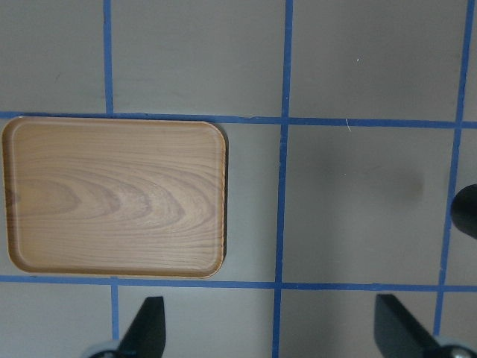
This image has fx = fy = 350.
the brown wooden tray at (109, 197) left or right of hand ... left
